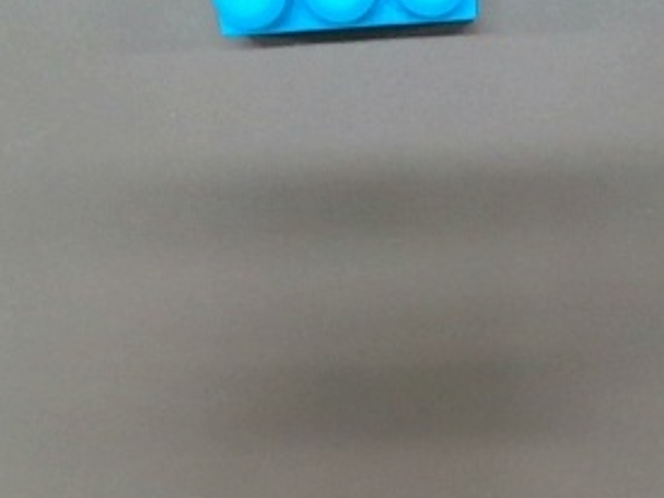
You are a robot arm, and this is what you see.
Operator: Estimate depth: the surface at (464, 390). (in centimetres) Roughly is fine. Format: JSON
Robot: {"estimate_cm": 41}
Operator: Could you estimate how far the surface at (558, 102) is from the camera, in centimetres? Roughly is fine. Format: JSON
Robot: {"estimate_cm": 38}
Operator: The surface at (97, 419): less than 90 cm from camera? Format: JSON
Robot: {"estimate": true}
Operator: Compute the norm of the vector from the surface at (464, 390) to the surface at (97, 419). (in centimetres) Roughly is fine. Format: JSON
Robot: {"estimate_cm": 17}
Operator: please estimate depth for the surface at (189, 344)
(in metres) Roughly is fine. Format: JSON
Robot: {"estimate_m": 0.42}
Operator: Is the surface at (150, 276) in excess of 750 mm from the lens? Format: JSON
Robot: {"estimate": false}
